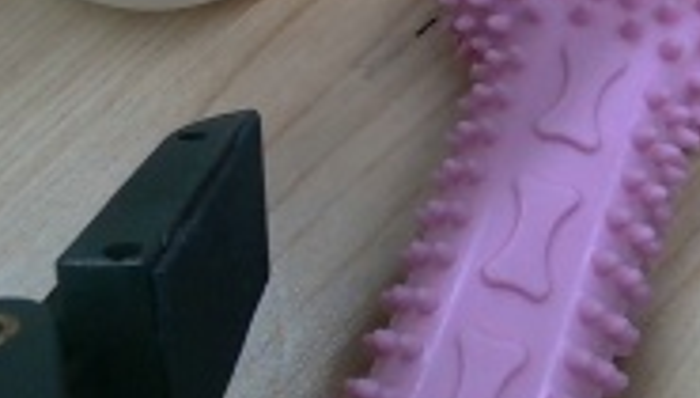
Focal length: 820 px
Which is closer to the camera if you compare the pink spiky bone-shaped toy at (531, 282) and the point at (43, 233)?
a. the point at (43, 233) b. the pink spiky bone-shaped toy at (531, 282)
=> b.
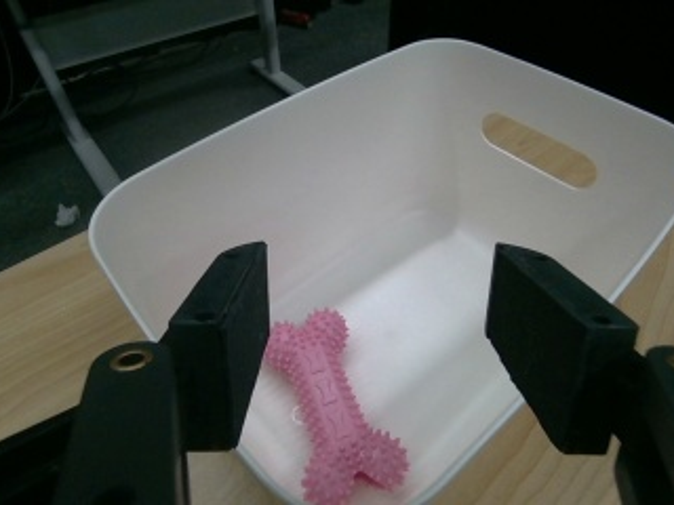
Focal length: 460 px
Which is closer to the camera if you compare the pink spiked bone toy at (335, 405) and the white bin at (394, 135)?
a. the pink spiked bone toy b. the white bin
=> a.
